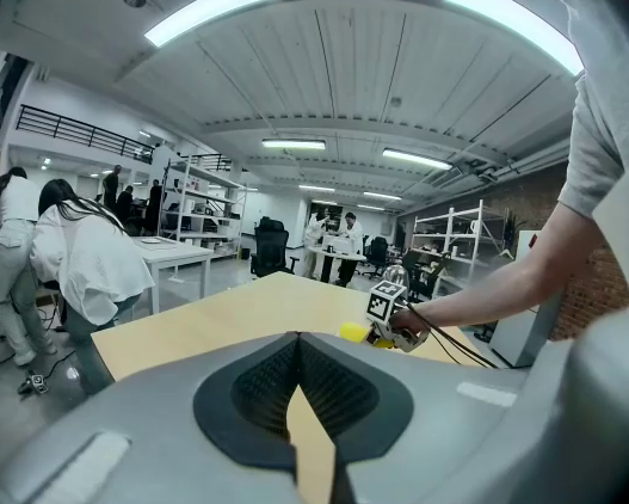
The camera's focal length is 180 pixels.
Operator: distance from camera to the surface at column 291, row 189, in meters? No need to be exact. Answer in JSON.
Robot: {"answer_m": 4.9}
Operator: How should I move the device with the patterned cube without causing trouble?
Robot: Hold it by its body rather than the patterned faces, and keep its black cables slack so they don't get pulled or snagged.
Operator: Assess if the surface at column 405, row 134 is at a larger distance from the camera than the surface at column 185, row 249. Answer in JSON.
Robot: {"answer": true}
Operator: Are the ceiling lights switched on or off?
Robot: The ceiling lights are switched on.
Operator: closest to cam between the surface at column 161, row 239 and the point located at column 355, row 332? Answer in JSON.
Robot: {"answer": "point located at column 355, row 332"}
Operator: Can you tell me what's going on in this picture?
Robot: A gripper's dark jaws point toward a light wooden table where someone's hand holds a device with a black-and-white marker cube beside something yellow, while other people work around a large room with shelves and office chairs.
